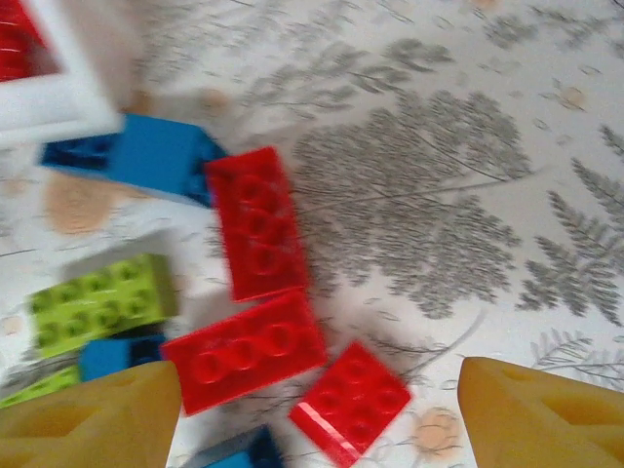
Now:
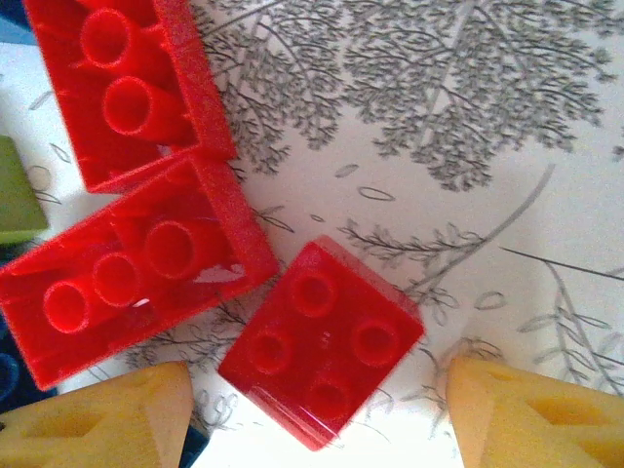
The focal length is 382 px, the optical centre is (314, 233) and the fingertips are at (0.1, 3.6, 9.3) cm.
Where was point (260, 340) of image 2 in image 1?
[323, 396]
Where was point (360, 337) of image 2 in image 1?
[378, 397]
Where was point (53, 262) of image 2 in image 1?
[205, 340]
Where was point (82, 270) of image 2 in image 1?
[222, 346]
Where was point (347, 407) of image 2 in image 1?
[369, 437]
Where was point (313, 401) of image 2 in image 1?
[351, 433]
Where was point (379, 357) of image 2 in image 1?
[388, 409]
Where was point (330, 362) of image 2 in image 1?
[361, 410]
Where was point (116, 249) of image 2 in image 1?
[245, 336]
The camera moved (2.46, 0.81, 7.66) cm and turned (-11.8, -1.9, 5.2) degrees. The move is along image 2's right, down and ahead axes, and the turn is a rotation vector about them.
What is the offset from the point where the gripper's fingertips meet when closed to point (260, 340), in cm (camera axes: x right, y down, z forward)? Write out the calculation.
Same point in image 1: (323, 396)
Lens distortion: small
With the camera's turn undone = (323, 396) rotated by (11.8, 1.9, -5.2) degrees = (345, 308)
Disparity in x = 345 - 260 = 85 px
Pixels from centre = 345 - 314 = 31 px
Depth = (focal length * move right - pixels from centre * move ahead) / disparity = (382 * 2.46 - 31 * 7.66) / 85 = (939.72 - 237.46) / 85 = 702.26 / 85 = 8.3 cm
Right of the camera = (x - centre x) * depth / focal length = (260 - 314) * 8.3 / 382 = -1.2 cm
Down from the camera = (y - centre y) * depth / focal length = (340 - 233) * 8.3 / 382 = 2.3 cm
Offset = (right, down, depth) - fingertips = (-1.2, 2.3, 8.3) - (0.1, 3.6, 9.3) = (-1.3, -1.3, -1.0) cm
Between the fingers? maybe
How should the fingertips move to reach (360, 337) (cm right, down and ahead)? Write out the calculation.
Same point in image 1: (378, 397)
Lens distortion: small
With the camera's turn undone = (378, 397) rotated by (11.8, 1.9, -5.2) degrees = (397, 305)
Disparity in x = 397 - 360 = 37 px
Pixels from centre = 397 - 314 = 83 px
Depth = (focal length * move right - pixels from centre * move ahead) / disparity = (382 * 2.46 - 83 * 7.66) / 37 = (939.72 - 635.78) / 37 = 303.94 / 37 = 8.2 cm
Right of the camera = (x - centre x) * depth / focal length = (360 - 314) * 8.2 / 382 = 1.0 cm
Down from the camera = (y - centre y) * depth / focal length = (337 - 233) * 8.2 / 382 = 2.2 cm
Offset = (right, down, depth) - fingertips = (1.0, 2.2, 8.2) - (0.1, 3.6, 9.3) = (0.9, -1.4, -1.1) cm
Between the fingers? maybe
